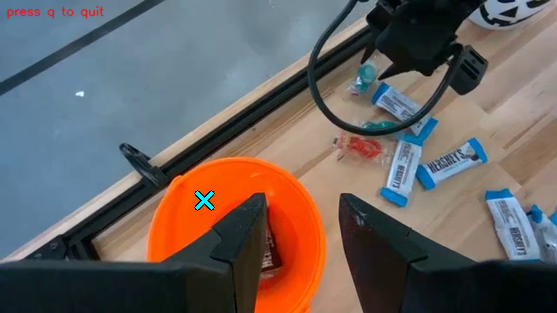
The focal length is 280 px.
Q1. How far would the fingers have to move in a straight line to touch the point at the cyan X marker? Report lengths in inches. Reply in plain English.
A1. The separation between the fingertips and the point at the cyan X marker measures 7.2 inches.

